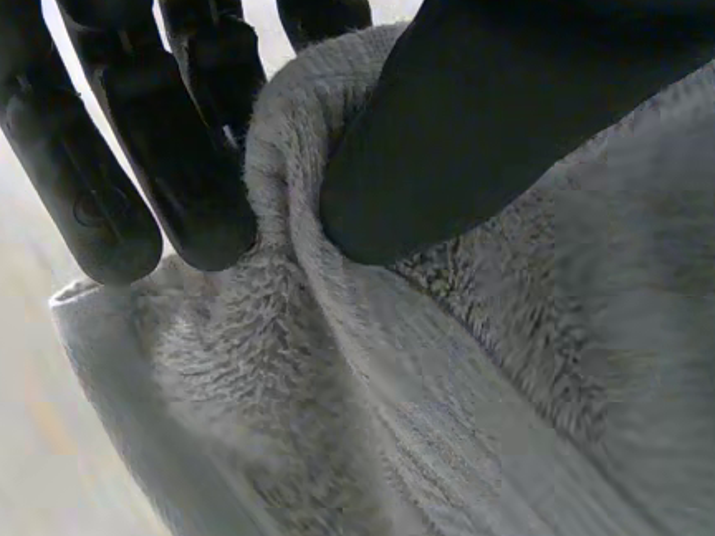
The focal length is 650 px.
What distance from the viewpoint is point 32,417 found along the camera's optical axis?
55.0 centimetres

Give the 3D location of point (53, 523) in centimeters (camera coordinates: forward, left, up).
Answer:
(51.9, 25.5, -21.6)

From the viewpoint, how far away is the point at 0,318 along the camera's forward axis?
0.582 metres

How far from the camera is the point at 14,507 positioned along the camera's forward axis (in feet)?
1.713

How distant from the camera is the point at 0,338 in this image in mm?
574

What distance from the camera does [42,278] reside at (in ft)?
1.964

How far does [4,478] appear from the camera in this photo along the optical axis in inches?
20.86

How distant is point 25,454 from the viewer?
0.538 meters

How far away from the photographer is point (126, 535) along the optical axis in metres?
0.520

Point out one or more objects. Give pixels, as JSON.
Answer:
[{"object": "towel", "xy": [505, 421]}]
